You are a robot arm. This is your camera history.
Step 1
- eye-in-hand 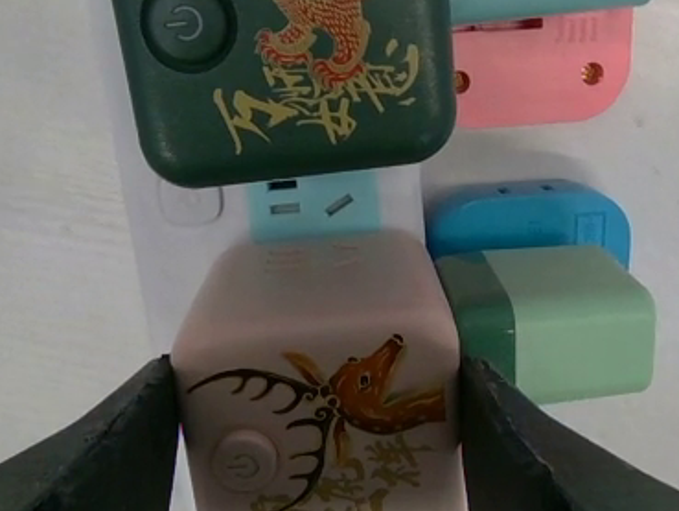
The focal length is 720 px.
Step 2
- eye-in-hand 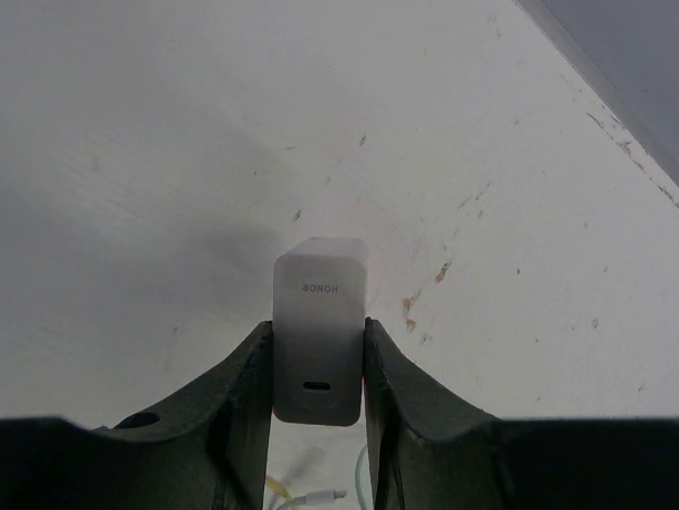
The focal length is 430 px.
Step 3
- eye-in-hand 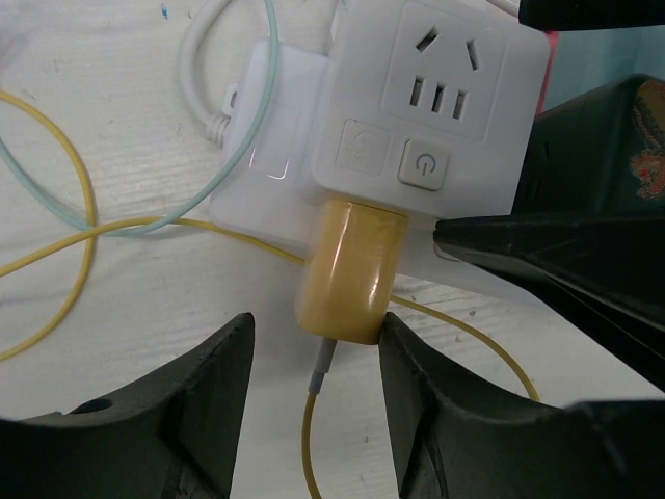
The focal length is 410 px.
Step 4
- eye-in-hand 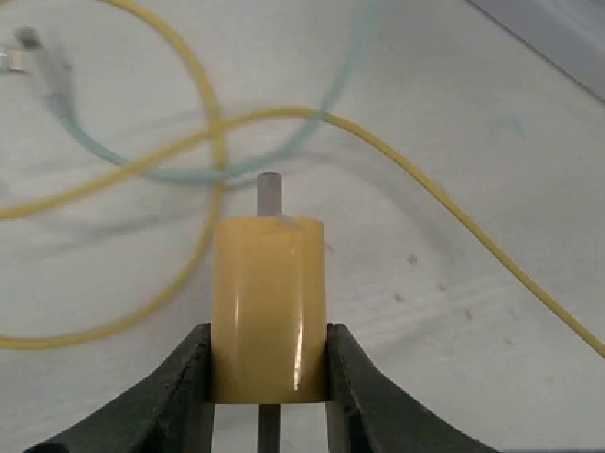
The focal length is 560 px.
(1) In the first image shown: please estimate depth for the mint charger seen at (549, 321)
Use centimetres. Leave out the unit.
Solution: 15.4
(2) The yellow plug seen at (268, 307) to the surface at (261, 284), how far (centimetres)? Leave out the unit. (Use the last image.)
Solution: 0.5
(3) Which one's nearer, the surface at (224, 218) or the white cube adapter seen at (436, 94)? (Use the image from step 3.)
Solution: white cube adapter seen at (436, 94)
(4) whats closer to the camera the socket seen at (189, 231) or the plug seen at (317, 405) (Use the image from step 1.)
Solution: plug
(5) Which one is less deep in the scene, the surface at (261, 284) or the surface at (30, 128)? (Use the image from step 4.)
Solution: surface at (261, 284)
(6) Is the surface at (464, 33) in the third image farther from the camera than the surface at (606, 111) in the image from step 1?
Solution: No
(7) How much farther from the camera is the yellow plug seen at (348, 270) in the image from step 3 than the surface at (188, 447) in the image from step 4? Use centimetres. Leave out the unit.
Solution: 2.0
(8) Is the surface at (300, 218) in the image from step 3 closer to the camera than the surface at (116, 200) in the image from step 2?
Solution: Yes
